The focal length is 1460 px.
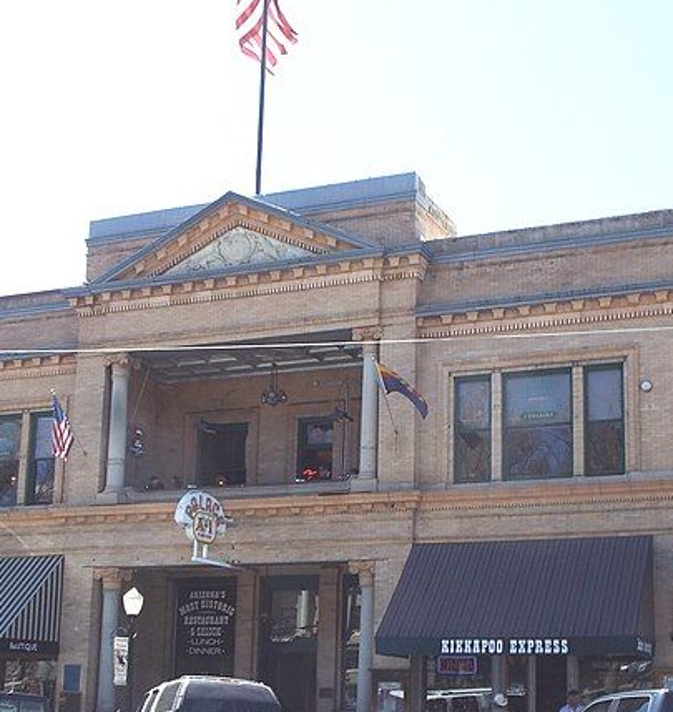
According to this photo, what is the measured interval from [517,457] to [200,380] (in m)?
9.33

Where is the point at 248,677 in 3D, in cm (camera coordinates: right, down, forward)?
(-194, 708, 3190)

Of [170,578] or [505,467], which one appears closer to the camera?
[505,467]

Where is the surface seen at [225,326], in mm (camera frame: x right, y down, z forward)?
(-2399, -644, 31535)

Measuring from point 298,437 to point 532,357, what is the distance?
282 inches

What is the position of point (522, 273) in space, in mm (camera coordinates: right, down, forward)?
(3681, -1641, 29025)

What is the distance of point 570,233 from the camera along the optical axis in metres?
28.7

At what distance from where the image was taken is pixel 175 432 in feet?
114

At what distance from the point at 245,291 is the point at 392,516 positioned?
20.1 ft

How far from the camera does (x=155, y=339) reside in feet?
106

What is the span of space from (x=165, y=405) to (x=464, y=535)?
385 inches

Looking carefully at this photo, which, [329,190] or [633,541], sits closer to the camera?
[633,541]

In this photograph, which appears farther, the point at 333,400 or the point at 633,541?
the point at 333,400

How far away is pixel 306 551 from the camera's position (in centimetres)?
2976

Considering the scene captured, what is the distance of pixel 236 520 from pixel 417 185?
26.1 ft

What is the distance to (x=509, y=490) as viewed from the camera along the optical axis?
27.8m

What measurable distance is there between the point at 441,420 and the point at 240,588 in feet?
23.2

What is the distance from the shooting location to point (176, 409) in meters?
35.0

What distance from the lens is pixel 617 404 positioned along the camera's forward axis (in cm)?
2772

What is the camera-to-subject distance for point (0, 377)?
34.8 metres

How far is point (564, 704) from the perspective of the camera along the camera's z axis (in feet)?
88.3
